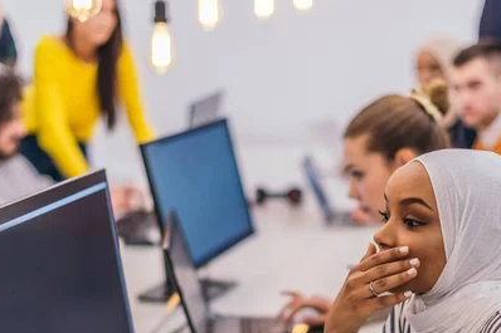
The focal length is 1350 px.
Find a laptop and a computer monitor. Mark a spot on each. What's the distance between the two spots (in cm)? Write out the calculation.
Laptop: pixel (225, 327), depth ≈ 286.7 cm
Computer monitor: pixel (199, 189), depth ≈ 308.7 cm
Gap across the image ≈ 31.8 cm
Depth gap = 308.7 − 286.7 = 22.0 cm
Distance = √(gap across the image² + depth gap²) = √(31.8² + 22.0²) = 38.7 cm
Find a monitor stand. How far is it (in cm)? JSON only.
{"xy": [168, 290], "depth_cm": 311.2}
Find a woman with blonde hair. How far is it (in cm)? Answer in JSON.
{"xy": [368, 184], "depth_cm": 269.4}
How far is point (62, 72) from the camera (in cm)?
392.4
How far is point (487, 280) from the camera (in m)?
2.075
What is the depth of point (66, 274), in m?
2.183
